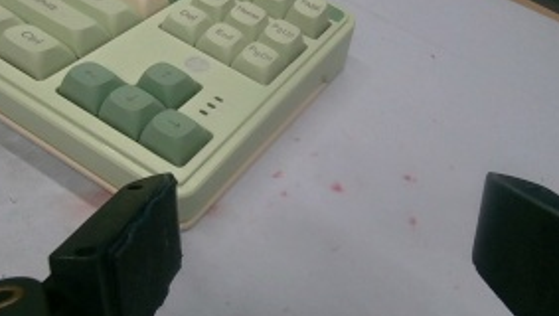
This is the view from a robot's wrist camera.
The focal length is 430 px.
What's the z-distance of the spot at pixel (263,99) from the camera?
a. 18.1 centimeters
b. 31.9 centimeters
a. 18.1 centimeters
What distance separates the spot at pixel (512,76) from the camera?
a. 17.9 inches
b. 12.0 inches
b. 12.0 inches
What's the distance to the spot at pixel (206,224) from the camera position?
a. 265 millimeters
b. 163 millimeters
b. 163 millimeters
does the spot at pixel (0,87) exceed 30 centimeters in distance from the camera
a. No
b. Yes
a. No
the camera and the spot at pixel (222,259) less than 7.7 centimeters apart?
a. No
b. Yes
a. No
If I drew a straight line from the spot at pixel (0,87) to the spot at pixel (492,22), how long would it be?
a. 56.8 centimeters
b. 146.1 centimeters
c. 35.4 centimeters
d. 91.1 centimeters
c. 35.4 centimeters
